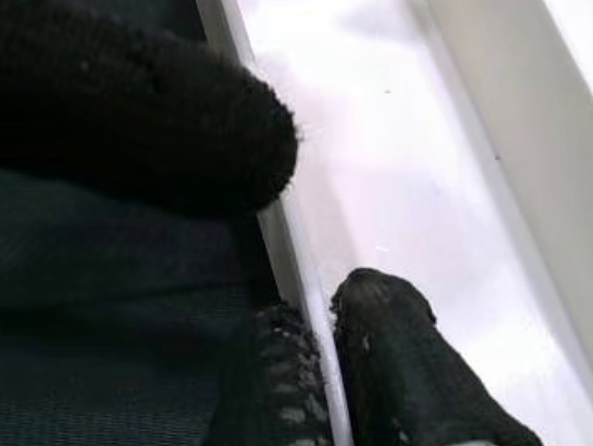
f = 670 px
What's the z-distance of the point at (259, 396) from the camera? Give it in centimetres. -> 6.8 cm
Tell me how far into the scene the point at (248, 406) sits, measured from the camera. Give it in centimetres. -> 6.7 cm
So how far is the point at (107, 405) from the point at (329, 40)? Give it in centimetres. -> 9.5 cm
